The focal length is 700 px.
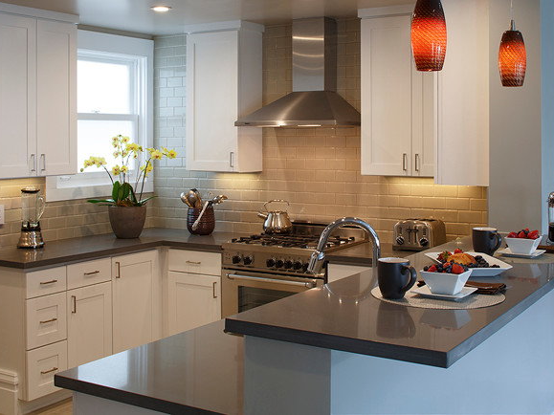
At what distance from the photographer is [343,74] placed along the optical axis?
5.03 m

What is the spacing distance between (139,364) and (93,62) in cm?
370

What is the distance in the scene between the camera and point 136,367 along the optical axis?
222cm

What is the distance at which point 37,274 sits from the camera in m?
4.20

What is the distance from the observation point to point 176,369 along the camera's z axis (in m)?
2.19

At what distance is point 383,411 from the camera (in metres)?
2.08

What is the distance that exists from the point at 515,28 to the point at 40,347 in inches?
130

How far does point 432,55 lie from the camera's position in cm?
238

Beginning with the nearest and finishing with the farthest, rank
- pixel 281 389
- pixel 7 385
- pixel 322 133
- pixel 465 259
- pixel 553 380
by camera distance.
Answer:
pixel 281 389, pixel 465 259, pixel 553 380, pixel 7 385, pixel 322 133

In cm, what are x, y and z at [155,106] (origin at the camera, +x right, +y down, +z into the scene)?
(-102, -84, 585)

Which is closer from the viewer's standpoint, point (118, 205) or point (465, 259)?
point (465, 259)

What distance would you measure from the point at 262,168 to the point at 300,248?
3.66 ft

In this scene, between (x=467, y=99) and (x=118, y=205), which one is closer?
(x=467, y=99)

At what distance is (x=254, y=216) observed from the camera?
5541 mm

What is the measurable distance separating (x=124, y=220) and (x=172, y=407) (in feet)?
11.0

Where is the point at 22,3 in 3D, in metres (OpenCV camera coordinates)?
(-1.59, -1.28, 4.39)

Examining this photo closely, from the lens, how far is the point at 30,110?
457 cm

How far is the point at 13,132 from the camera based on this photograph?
4.47 meters

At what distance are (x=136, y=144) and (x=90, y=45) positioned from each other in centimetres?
82

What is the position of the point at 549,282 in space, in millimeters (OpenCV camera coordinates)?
(962, 265, 2459)

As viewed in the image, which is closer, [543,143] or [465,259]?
[465,259]

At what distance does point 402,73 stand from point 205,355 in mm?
2787

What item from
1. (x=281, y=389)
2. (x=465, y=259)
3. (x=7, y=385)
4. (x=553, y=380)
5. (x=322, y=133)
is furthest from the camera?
(x=322, y=133)
